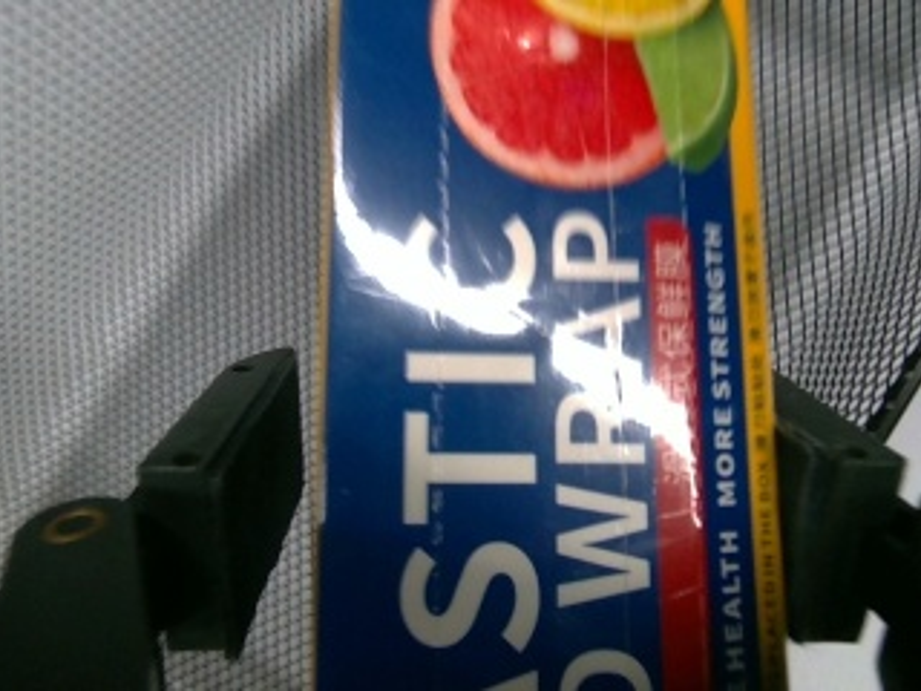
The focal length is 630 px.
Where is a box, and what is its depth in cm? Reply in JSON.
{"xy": [551, 551], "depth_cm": 6.8}
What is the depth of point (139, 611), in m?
0.055
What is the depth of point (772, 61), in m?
0.169
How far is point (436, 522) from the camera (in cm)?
6.7
